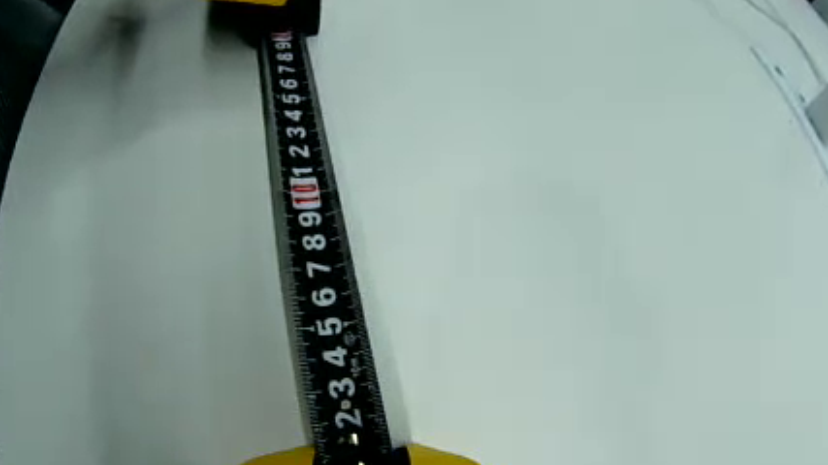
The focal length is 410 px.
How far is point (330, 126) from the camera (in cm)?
16.8
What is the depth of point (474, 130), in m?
0.164
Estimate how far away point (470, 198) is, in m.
0.153
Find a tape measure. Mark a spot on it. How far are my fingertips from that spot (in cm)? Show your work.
Where the fingertips would meet: at (370, 433), depth ≈ 12.5 cm
Tape measure: at (338, 378), depth ≈ 11.1 cm
Ahead = object depth − fingertip depth = 11.1 − 12.5 = -1.4 cm
Right of the fingertips ≈ -1.0 cm
Down from the fingertips ≈ -2.5 cm
Total distance = √(ahead² + right² + down²) = √((-1.4)² + (-1.0)² + (-2.5)²) = 3.0 cm
